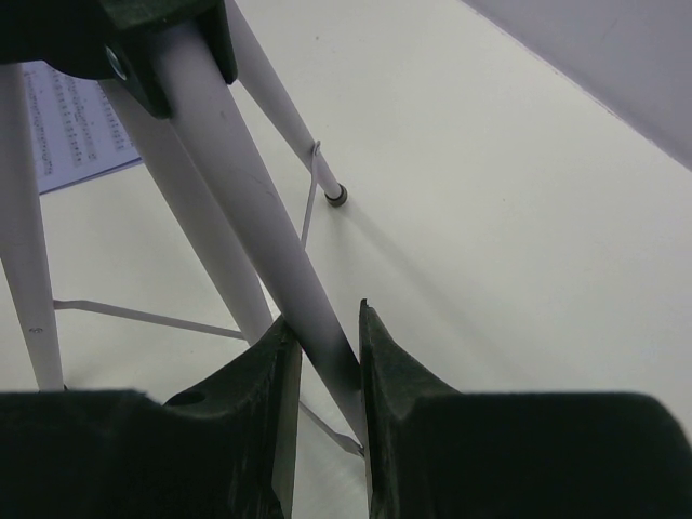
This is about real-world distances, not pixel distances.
Query: Tell me how far it is between point (376, 180) and point (195, 233).
Result: 28.7cm
Query: Checking: how far is point (307, 278) from my camera right now?
Result: 11.0cm
Query: Say which is more distant from the camera: point (376, 180) or point (195, 233).
Result: Point (376, 180)
Query: Find the depth of point (434, 175).
Result: 41.7cm
Query: Say whether point (311, 469) is located less than 70cm from the camera that shot this. Yes or no?
Result: Yes
